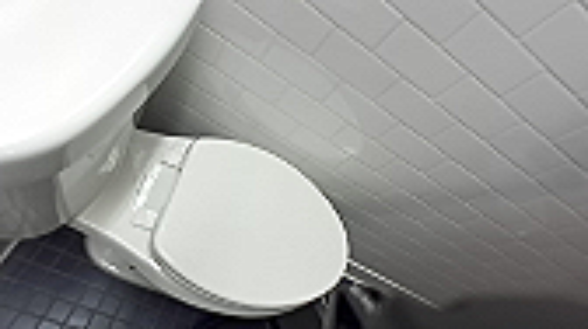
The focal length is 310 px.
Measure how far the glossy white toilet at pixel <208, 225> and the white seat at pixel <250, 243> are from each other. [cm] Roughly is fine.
Best guess: 9 cm.
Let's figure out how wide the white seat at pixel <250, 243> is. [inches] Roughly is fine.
It measures about 16 in.
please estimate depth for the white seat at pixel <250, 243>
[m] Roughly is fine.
0.63 m, roughly.
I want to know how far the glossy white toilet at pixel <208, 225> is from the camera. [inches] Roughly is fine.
It's 24 in away.
